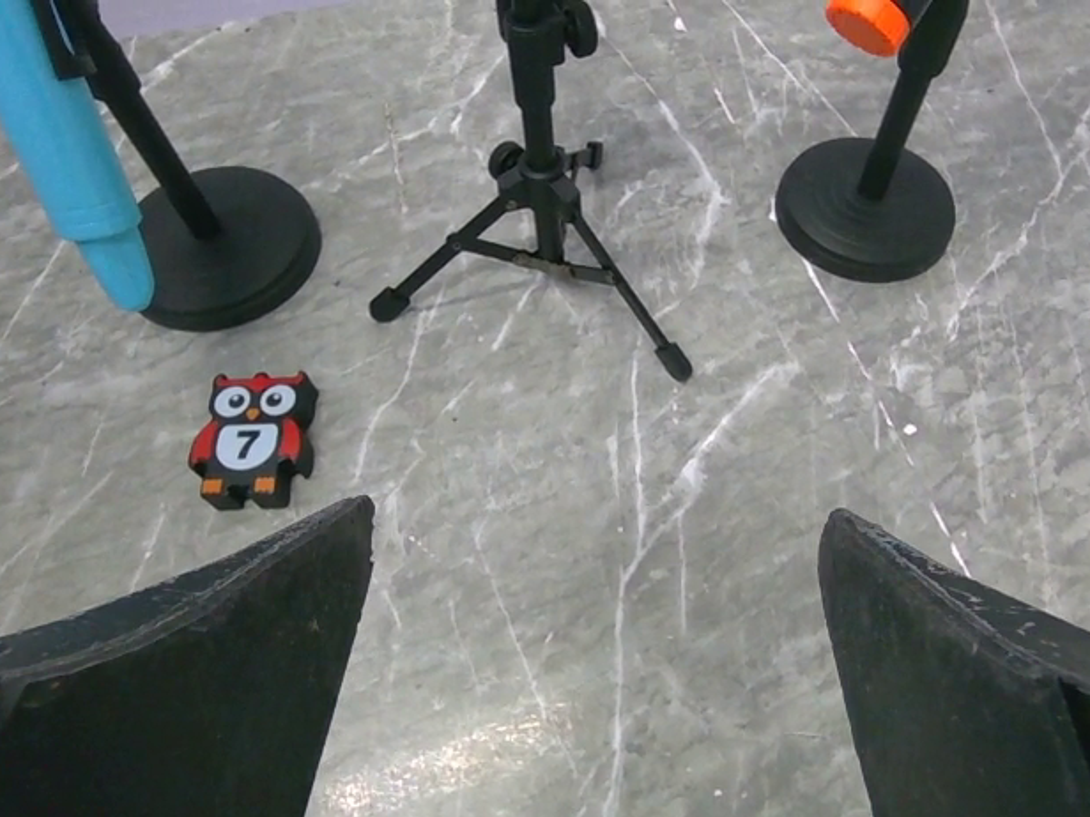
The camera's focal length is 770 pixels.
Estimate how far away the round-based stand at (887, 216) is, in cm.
46.6
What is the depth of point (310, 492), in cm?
38.4
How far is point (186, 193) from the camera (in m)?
0.409
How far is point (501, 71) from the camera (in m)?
0.537
